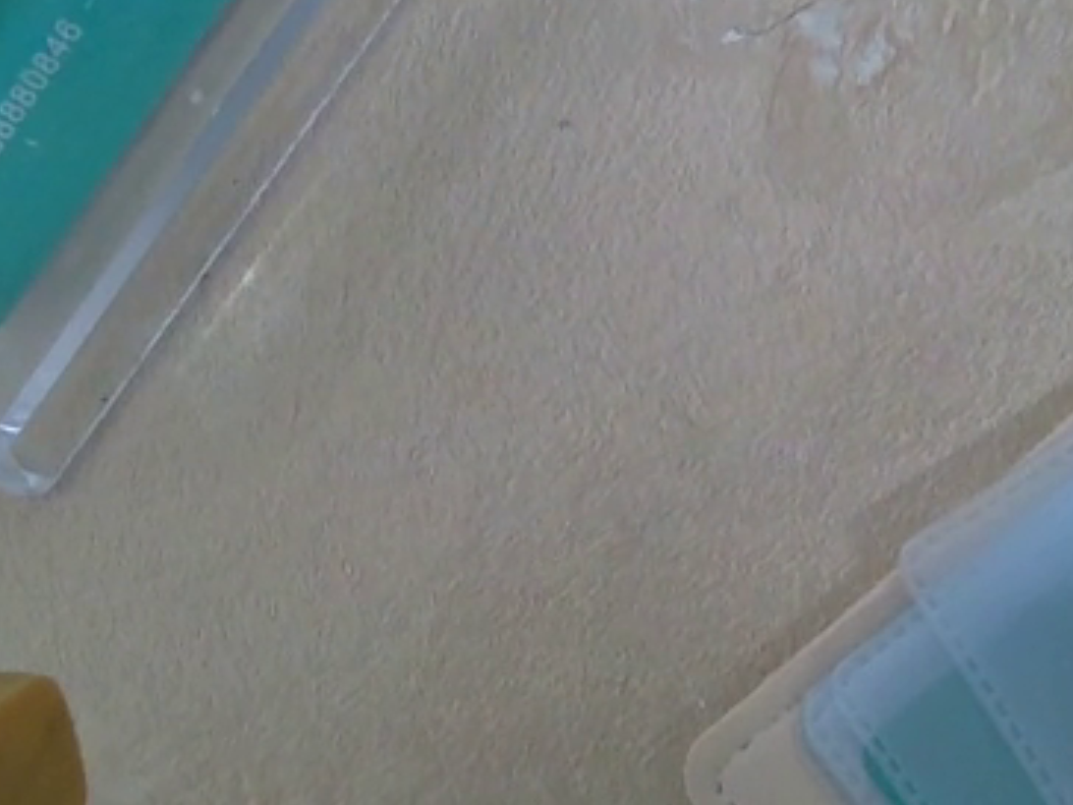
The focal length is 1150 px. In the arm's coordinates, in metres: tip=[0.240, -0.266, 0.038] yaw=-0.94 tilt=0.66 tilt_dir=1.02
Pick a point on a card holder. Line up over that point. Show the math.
Card holder: at (1021, 682)
Where the gripper would land: (701, 662)
Error right in the image ≈ 0.031 m
Error up in the image ≈ 0.001 m
Image right, in the arm's axes = (cos(yaw), sin(yaw)) = (cos(-0.94), sin(-0.94)) = (0.590, -0.808)
Image up, in the arm's axes = (-sin(yaw), cos(yaw)) = (0.808, 0.590)
Move = error right × image right + error up × image up = 0.031 × (0.590, -0.808) + 0.001 × (0.808, 0.590) = (0.019, -0.024) m
New position = tip + move = (0.240, -0.266) + (0.019, -0.024) = (0.259, -0.290) m
Distance to move = √(0.019² + (-0.024)²) = 0.031 m
Lined up before the move (within 0.02 m)? 0.031 ≥ 0.02, so no
